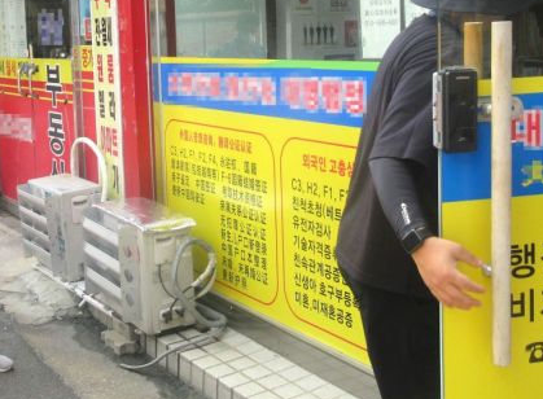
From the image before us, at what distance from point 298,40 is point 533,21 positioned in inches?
81.4

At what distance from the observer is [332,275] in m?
3.89

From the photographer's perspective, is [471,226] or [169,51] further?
[169,51]

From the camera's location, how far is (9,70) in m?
7.38

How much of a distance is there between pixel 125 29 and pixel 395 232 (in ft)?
10.6

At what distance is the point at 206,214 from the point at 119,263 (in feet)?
2.19

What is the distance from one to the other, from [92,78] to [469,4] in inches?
166

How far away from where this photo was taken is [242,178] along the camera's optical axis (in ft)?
14.6

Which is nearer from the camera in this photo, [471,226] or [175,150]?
[471,226]

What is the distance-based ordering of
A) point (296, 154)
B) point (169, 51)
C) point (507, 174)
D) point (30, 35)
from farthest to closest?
point (30, 35) → point (169, 51) → point (296, 154) → point (507, 174)

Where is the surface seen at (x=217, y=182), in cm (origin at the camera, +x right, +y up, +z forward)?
(-31, 10, 469)

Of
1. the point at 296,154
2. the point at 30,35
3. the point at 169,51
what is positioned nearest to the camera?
the point at 296,154

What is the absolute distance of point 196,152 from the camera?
4.84m

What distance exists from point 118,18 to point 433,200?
10.7 feet

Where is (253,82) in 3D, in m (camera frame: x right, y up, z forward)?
(-0.09, 0.60, 4.26)

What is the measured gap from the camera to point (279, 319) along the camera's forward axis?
4.39 metres

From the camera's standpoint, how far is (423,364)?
246 centimetres

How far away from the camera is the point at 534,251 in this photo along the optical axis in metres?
2.11

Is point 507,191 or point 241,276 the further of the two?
point 241,276

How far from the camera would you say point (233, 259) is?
15.3 ft

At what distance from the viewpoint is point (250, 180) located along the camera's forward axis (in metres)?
4.39

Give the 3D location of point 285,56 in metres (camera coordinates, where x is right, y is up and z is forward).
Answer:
(0.07, 0.72, 4.14)

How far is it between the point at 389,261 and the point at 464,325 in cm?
32
